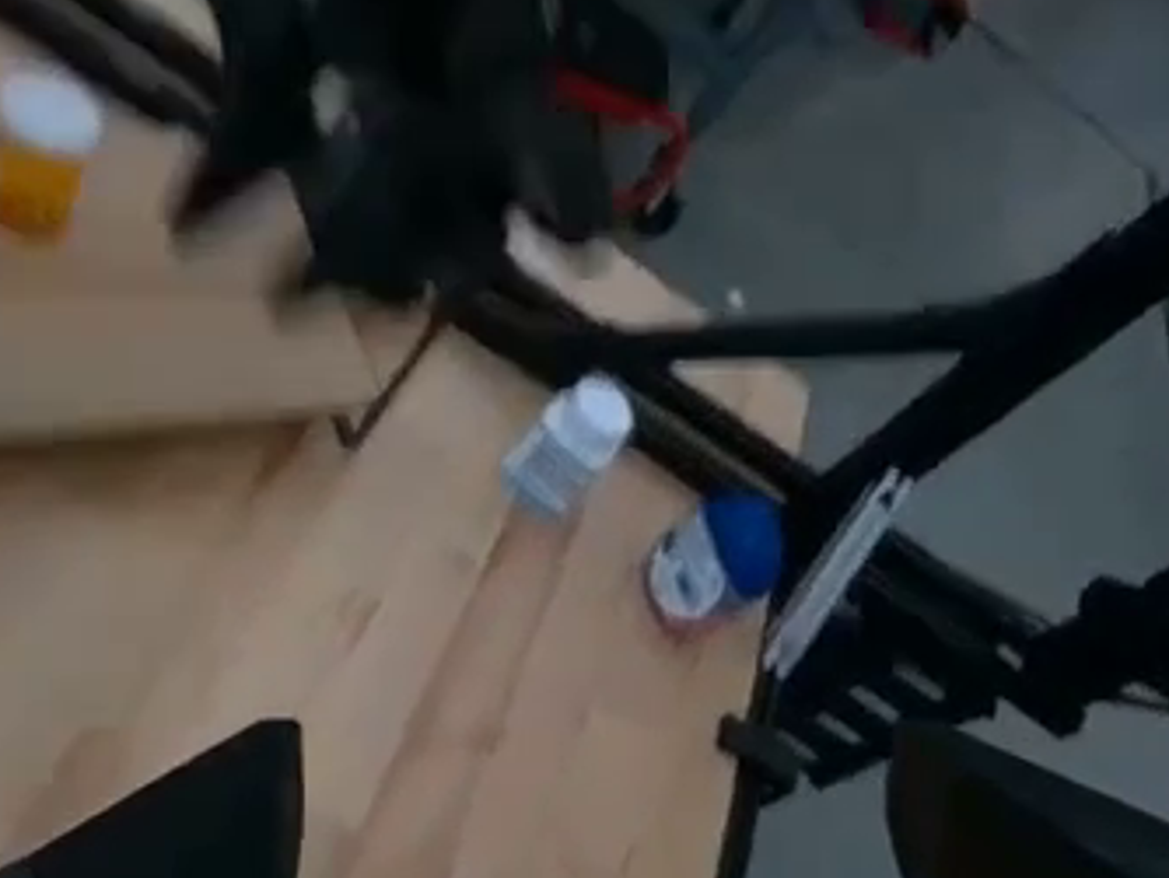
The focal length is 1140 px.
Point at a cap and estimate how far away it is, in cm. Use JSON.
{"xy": [54, 117], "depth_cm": 52.8}
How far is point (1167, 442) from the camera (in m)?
3.424
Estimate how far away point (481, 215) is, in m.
0.356
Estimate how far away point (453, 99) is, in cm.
35.0
